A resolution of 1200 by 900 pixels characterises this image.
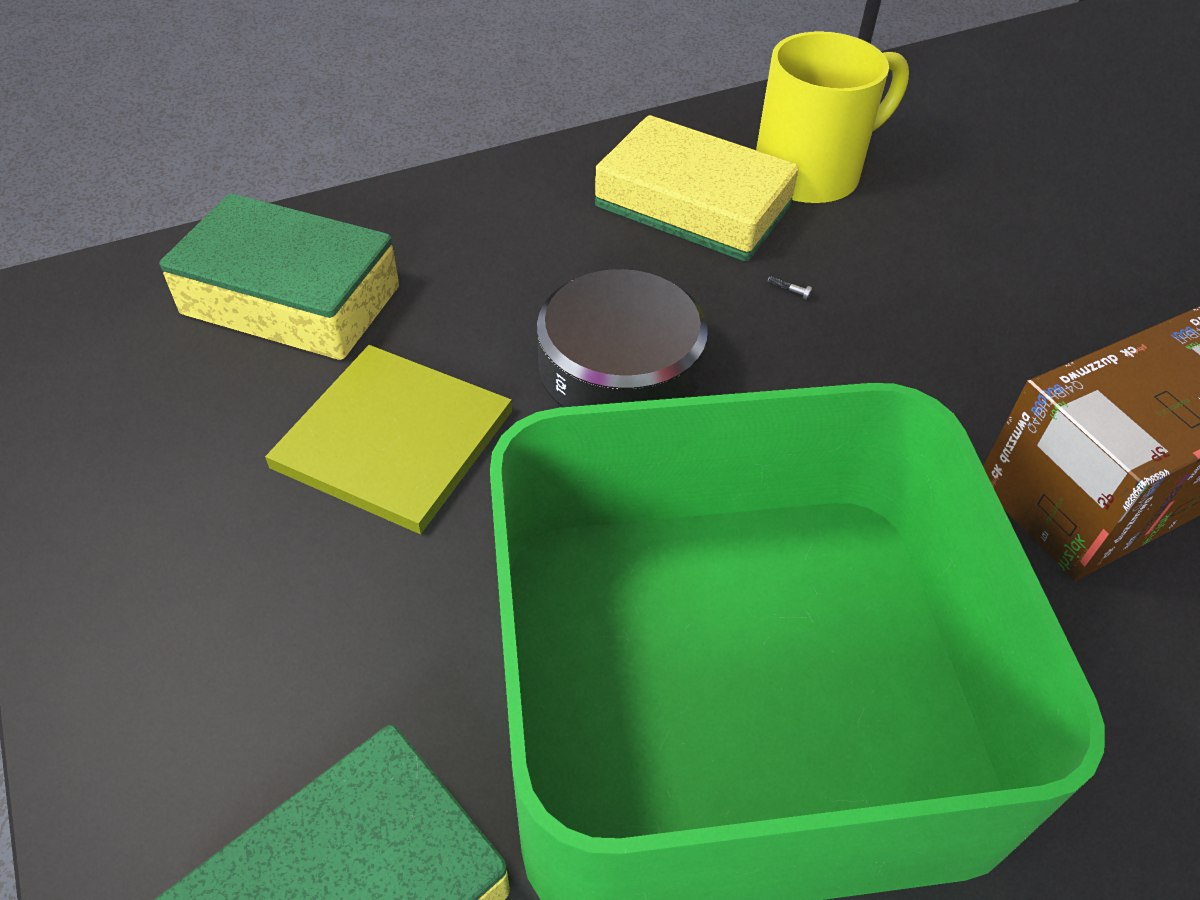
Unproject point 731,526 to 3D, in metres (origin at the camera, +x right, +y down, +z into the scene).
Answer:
(0.060, 0.035, 0.446)

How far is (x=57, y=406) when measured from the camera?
0.486m

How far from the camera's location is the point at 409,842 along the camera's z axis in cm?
32.7

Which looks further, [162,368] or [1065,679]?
[162,368]

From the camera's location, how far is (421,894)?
31.6 cm

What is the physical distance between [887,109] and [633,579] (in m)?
0.380

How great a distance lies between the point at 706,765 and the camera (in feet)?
1.227

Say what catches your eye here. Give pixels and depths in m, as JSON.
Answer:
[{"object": "sponge", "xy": [282, 275], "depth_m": 0.499}, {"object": "bin", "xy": [773, 650], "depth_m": 0.406}]

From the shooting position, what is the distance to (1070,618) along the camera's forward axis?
0.423m

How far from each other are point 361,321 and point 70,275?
17.6cm

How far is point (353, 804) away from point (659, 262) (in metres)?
0.349

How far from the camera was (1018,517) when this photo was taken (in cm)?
45.2

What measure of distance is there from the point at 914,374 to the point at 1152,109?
34.6cm

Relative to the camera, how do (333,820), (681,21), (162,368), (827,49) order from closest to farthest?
1. (333,820)
2. (162,368)
3. (827,49)
4. (681,21)

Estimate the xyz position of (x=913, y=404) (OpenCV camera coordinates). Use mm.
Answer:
(127, -18, 399)

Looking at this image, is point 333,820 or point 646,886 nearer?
point 646,886

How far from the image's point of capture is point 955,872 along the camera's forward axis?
13.46 inches

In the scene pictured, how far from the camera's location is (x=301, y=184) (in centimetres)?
171.3
